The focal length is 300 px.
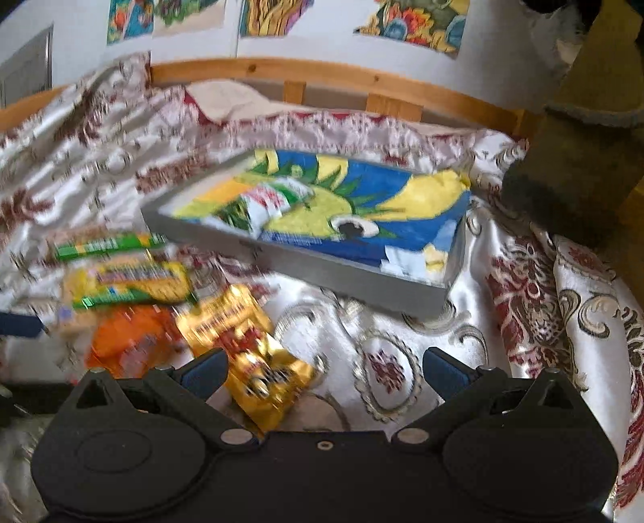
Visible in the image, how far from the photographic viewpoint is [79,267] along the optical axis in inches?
9.65

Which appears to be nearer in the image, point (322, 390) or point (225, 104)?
point (322, 390)

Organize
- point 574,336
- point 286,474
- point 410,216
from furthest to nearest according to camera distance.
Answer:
point 410,216 → point 574,336 → point 286,474

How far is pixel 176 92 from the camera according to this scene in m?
0.49

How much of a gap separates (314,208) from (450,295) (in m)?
0.20

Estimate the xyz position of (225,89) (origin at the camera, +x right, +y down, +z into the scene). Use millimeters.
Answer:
(-232, -439, 572)

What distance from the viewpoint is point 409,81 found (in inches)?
20.21

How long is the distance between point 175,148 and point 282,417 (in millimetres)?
590

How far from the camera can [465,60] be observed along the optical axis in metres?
0.49

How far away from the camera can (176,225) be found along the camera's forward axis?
301mm

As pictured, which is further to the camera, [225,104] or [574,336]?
[225,104]

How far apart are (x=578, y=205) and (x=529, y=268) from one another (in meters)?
0.09

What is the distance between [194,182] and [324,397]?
35.2 cm

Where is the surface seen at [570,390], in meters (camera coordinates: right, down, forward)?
(0.072, 0.033, 0.062)

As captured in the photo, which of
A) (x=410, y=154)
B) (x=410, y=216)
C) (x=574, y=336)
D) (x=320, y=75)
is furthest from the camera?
(x=320, y=75)

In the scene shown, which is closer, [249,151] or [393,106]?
[249,151]

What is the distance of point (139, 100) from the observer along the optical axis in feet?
1.61

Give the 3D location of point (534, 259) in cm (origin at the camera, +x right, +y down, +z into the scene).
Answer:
(22.2, -2.0, 26.5)

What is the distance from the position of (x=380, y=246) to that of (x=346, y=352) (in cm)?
12.9

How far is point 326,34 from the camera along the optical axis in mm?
531

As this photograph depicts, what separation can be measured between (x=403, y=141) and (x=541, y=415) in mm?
520

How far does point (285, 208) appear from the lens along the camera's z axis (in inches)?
14.13

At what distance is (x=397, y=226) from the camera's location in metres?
0.34
